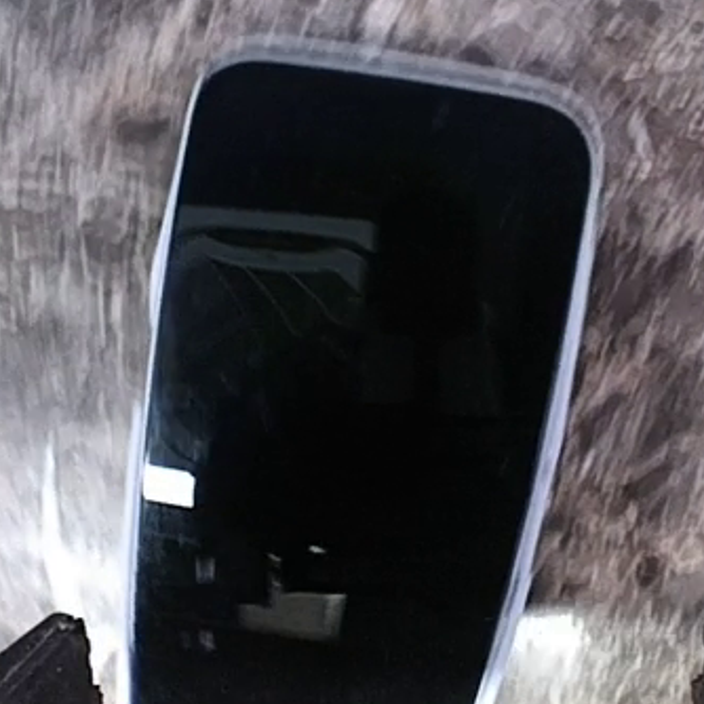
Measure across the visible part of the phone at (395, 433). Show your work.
True span: about 8.0 cm
Endpoints: (146, 397), (555, 457)
Apparent span = sqrt((555 - 146)^2 + (457 - 397)^2) = 413 px
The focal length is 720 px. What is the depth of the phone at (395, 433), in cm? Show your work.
Depth = focal length * true span / apparent span = 720 * 8.0 / 413 = 13.9 cm
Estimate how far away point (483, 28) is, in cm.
13.7
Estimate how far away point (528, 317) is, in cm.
13.2
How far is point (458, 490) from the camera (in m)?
0.134
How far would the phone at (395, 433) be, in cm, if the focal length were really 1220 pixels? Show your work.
Depth = focal length * true span / apparent span = 1220 * 8.0 / 413 = 23.6 cm
